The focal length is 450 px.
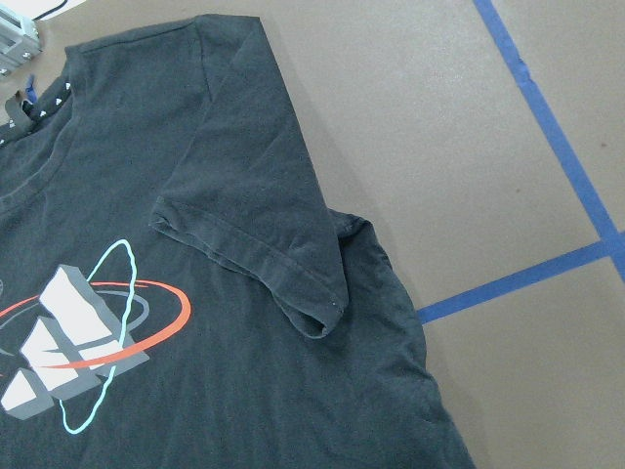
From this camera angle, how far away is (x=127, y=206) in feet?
1.271

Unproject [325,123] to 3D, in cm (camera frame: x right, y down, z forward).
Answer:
(0.9, -8.3, 34.1)

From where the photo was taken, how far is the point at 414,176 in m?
0.312

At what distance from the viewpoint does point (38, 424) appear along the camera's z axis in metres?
0.385

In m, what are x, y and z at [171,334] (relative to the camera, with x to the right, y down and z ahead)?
(-0.112, 0.080, 0.354)

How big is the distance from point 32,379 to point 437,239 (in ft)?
1.195

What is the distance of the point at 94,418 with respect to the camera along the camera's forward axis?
1.205 ft

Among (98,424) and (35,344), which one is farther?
(35,344)

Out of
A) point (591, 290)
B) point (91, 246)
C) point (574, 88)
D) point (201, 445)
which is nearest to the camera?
point (591, 290)

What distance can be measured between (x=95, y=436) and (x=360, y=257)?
0.262m

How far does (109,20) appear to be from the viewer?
1.421 feet

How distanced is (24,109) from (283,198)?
31.3 cm

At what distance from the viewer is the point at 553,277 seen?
10.75 inches

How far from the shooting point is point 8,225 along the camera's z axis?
431mm

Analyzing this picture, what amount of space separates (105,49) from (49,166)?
121 millimetres

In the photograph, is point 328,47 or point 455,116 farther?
point 328,47

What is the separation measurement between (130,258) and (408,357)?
9.47 inches

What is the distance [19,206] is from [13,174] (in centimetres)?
3.9

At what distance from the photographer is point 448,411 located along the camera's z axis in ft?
0.919

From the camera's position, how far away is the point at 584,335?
0.263 m

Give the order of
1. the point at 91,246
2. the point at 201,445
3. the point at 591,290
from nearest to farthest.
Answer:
1. the point at 591,290
2. the point at 201,445
3. the point at 91,246

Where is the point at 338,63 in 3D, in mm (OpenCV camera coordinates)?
(19, -129, 346)

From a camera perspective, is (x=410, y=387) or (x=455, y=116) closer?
(x=410, y=387)
